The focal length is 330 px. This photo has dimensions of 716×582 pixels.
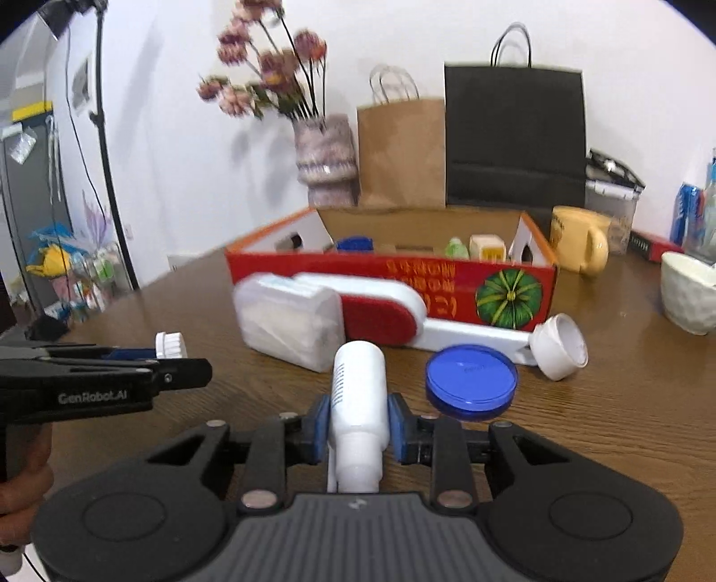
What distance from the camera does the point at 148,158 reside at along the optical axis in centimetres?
105.7

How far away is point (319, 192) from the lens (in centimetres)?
68.7

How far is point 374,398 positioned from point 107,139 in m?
1.901

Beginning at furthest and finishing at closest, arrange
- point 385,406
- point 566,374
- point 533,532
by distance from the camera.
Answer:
1. point 566,374
2. point 385,406
3. point 533,532

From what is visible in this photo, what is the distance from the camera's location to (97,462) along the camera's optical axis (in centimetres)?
17.9

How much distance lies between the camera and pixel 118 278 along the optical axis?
153.4cm

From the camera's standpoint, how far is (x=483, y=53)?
469mm

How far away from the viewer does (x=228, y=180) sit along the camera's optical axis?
3.051ft

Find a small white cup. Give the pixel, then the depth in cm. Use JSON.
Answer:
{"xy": [560, 352], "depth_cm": 20.4}

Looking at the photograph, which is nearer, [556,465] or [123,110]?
[556,465]

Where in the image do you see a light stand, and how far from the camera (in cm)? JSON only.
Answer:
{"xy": [104, 147], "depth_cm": 63.6}

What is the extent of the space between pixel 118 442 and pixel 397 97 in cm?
75.8

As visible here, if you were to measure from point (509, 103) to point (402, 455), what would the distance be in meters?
0.581

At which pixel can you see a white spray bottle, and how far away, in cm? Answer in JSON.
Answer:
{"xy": [359, 390], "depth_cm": 13.6}

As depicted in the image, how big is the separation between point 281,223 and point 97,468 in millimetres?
367

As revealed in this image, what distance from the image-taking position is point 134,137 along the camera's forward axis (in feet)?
3.400

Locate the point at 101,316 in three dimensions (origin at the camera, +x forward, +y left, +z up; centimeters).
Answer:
(40.7, 40.4, 1.0)

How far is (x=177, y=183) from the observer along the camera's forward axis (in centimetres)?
104.0

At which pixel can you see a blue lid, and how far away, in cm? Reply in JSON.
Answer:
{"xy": [471, 381], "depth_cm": 21.6}

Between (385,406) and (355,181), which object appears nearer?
(385,406)

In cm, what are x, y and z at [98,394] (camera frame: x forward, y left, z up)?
(10.3, 10.6, -2.9)
